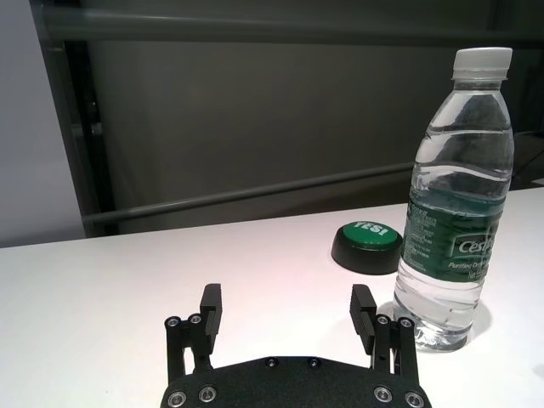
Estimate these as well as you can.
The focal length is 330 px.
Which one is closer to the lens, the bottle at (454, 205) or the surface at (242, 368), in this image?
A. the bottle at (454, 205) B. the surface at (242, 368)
B. the surface at (242, 368)
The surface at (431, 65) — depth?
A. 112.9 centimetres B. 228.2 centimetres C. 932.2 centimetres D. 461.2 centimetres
A. 112.9 centimetres
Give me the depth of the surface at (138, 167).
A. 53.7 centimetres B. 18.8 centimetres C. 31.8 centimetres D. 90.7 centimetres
D. 90.7 centimetres
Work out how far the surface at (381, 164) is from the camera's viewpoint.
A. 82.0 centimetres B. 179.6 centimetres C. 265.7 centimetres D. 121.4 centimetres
D. 121.4 centimetres
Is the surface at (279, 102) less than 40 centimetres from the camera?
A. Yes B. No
B. No
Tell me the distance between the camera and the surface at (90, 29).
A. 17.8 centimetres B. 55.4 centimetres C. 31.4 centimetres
B. 55.4 centimetres
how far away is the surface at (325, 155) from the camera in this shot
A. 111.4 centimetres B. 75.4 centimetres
A. 111.4 centimetres
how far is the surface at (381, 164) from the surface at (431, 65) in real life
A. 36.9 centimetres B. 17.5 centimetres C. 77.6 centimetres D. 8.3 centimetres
A. 36.9 centimetres
